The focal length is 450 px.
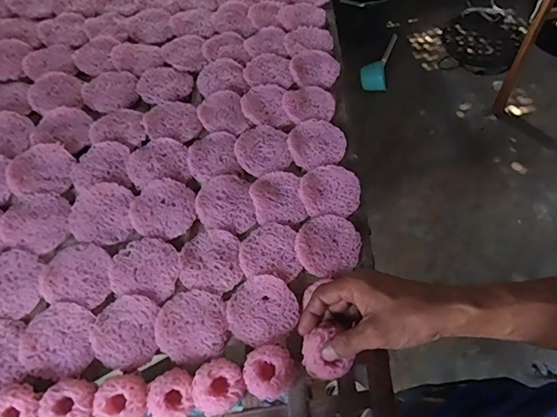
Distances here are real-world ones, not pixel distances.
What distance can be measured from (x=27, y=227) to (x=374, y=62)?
1548 millimetres

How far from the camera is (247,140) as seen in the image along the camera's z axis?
0.607 m

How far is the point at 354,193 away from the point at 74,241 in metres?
0.340

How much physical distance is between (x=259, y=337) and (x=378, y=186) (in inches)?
44.13

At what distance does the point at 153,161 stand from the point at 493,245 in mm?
1211

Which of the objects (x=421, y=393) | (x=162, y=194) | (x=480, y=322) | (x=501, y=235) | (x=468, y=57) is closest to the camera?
(x=480, y=322)

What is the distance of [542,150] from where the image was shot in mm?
1589

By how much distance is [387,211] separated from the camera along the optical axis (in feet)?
4.919

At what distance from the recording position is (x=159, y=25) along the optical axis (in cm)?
74.4

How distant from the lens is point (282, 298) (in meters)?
0.510

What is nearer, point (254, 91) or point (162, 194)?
point (162, 194)

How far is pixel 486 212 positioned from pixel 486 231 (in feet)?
0.221

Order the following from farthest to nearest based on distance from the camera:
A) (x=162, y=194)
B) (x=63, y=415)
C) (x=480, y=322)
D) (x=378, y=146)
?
(x=378, y=146)
(x=162, y=194)
(x=63, y=415)
(x=480, y=322)

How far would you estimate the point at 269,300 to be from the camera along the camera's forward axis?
1.678ft

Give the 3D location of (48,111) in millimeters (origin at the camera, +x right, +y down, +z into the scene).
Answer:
(-313, -133, 642)

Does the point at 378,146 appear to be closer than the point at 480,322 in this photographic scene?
No

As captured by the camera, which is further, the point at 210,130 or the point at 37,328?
the point at 210,130

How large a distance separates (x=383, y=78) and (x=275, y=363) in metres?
1.524

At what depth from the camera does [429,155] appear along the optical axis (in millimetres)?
1616

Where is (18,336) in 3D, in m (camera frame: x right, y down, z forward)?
(-0.278, 0.138, 0.508)

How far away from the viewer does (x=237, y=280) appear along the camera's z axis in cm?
52.5

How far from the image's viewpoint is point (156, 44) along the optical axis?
0.727m

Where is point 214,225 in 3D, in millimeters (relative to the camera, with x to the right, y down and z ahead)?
(-76, 20, 551)
